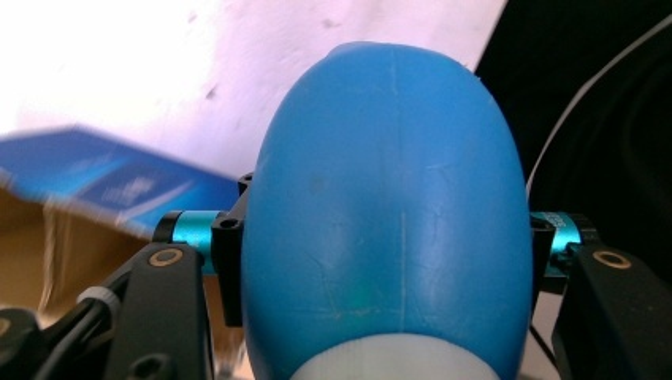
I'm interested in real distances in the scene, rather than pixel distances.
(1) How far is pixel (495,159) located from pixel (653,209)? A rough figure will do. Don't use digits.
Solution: Forty centimetres
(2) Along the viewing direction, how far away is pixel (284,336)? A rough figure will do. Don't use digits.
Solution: Seven centimetres
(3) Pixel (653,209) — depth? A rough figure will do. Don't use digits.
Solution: Thirty-five centimetres
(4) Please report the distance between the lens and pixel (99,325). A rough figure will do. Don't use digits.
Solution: Seven centimetres
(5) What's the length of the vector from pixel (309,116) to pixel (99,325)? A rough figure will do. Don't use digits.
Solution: Six centimetres
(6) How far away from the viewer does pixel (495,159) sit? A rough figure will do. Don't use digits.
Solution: Eight centimetres
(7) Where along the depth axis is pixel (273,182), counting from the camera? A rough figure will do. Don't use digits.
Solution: Seven centimetres
